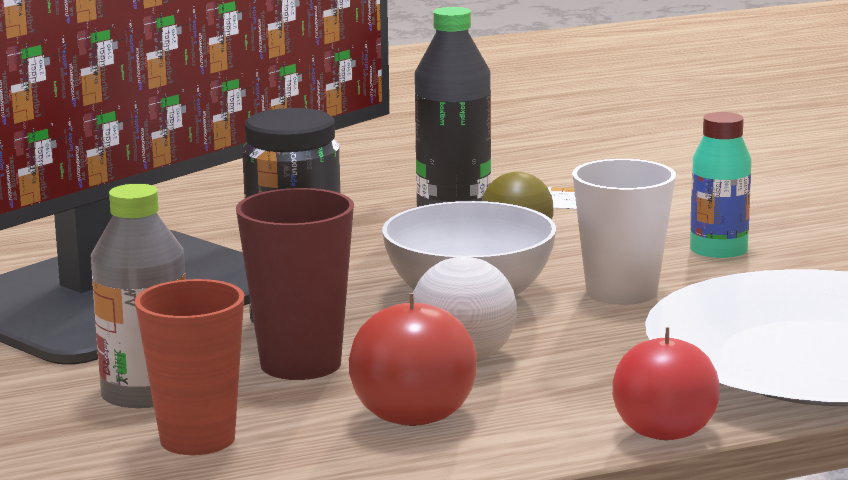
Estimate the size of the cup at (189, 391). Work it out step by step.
Real size: about 10.7 cm
Edges: (189, 279), (189, 454)
Size in the image = 454 - 279 = 175 px
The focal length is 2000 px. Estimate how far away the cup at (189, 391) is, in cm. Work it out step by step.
Depth = focal length * real size / size in the image = 2000 * 10.7 / 175 = 122.3 cm
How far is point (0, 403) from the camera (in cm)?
128.2
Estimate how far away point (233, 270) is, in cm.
148.2
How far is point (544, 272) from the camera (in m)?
1.497
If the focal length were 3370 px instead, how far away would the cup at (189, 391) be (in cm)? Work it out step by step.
Depth = focal length * real size / size in the image = 3370 * 10.7 / 175 = 206.1 cm
